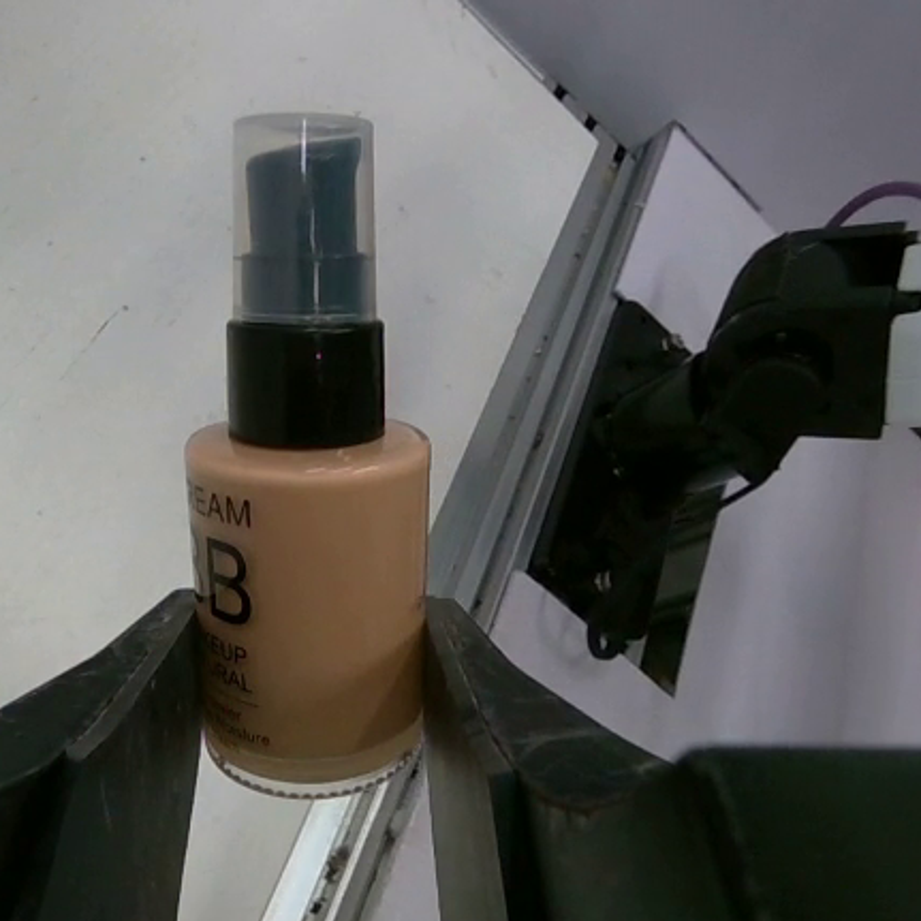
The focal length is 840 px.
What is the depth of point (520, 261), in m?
0.455
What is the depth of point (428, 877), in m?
0.309
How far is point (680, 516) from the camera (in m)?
0.462
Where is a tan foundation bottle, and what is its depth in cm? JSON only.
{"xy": [306, 486], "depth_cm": 11.3}
